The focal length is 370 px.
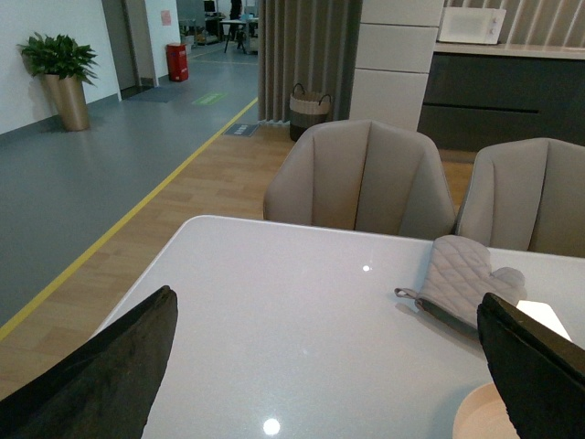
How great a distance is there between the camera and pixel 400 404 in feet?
1.45

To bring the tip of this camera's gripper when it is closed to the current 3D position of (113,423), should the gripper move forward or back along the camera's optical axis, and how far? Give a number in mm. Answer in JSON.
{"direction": "back", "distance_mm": 30}

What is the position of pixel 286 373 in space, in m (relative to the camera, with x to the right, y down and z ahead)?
(-0.007, 0.196, 0.479)

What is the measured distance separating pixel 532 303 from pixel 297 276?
1.300 ft

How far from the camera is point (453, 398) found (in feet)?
1.48

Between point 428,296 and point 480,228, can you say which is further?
point 480,228

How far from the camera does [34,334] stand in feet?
4.47

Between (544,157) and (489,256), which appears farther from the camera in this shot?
(544,157)

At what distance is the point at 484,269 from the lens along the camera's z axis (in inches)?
24.88

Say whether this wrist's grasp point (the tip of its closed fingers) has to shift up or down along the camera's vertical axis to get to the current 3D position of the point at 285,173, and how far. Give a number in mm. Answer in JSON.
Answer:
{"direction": "up", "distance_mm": 141}

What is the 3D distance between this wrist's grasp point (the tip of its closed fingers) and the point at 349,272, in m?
0.58

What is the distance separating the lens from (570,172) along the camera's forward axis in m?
0.78

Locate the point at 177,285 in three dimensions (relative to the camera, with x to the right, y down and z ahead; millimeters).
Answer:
(-197, 106, 629)

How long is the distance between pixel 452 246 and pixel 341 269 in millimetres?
217

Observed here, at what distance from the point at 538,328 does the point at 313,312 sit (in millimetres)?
510

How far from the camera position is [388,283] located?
0.64m

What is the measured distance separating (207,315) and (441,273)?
1.287ft

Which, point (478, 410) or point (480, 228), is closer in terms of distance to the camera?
point (478, 410)

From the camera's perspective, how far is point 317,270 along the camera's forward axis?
0.68m

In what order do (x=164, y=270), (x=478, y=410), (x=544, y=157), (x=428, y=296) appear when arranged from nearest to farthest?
(x=478, y=410) < (x=428, y=296) < (x=164, y=270) < (x=544, y=157)

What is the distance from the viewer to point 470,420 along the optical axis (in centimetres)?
40.6

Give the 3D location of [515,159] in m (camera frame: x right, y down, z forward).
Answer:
(0.490, -0.143, 0.795)

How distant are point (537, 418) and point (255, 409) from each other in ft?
1.35

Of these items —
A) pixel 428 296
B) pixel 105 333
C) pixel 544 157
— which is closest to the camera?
pixel 105 333

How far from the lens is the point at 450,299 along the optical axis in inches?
21.57

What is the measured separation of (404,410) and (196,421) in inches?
9.69

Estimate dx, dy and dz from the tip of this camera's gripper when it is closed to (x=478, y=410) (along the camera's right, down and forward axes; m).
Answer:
(0.206, 0.193, 0.316)
